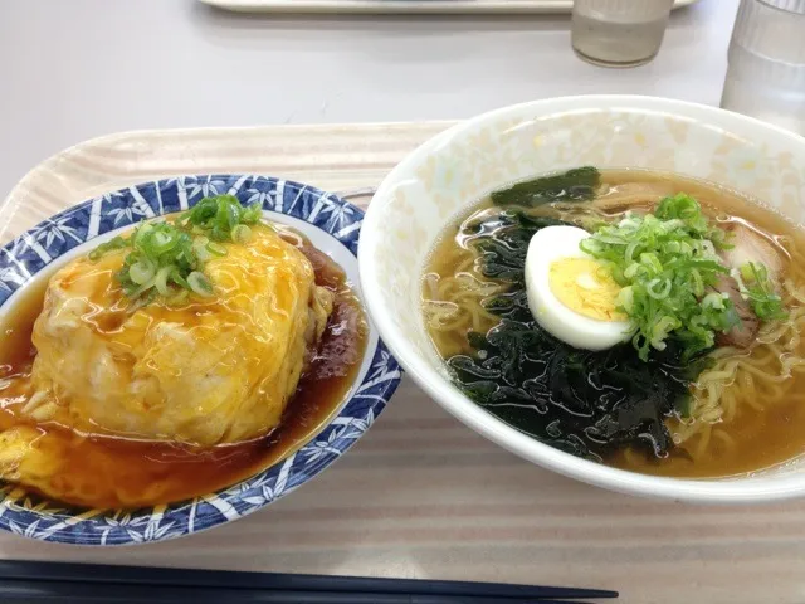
Operator: What's the depth to the egg yolk? Use m. Digits only.
Robot: 0.430
Operator: What's the depth to the chopped scallion garnish at x=180, y=249? Use m. Digits only.
Robot: 0.428
Operator: What's the depth to the halved boiled egg? Use m. Digits only.
Robot: 0.430
Operator: What's the depth to the fluffy egg omelette at x=180, y=346? Use m. Digits only.
Robot: 0.411
Operator: What's the depth to the wakame seaweed at x=564, y=370? Use m. Digits only.
Robot: 0.420
